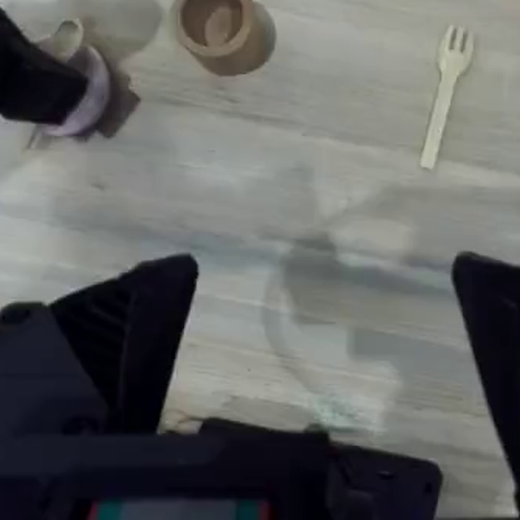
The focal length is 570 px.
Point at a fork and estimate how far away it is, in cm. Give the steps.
Position in the image: (457, 42)
Opposite edges: (432, 168), (460, 27)
Apparent size = √((460 - 432)² + (168 - 27)²) = 144 px
Real size ≈ 11.2 cm
Distance from the camera = focal length · real size / apparent size = 570 · 11.2 / 144 = 44.3 cm
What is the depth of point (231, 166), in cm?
45.5
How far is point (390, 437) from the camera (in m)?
0.464
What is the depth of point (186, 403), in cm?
46.7
